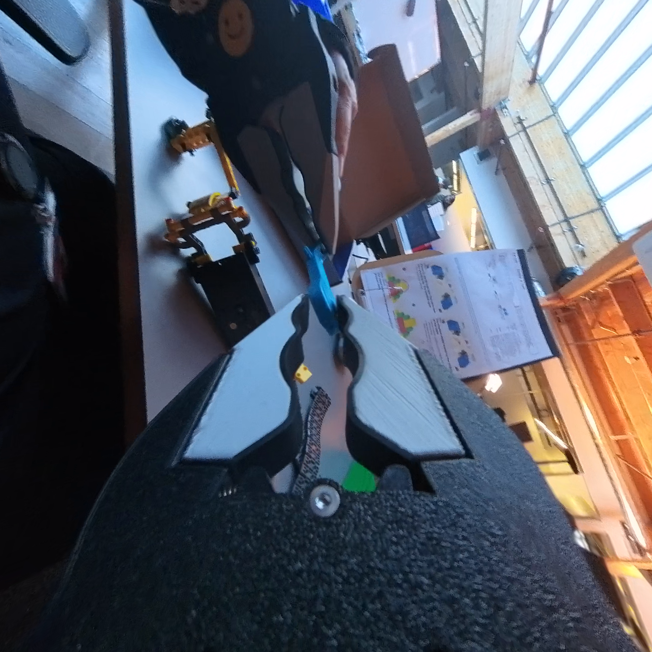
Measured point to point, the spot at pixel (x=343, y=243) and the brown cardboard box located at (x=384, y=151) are 0.238 meters apart.
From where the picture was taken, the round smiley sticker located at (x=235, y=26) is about 0.163 meters away.
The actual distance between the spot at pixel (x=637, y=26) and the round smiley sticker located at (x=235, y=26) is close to 7.448 meters.
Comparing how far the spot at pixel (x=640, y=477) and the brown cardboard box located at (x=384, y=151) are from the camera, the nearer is the brown cardboard box located at (x=384, y=151).
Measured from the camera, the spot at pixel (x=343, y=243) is 0.732 meters away.
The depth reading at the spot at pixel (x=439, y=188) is 0.687 meters.
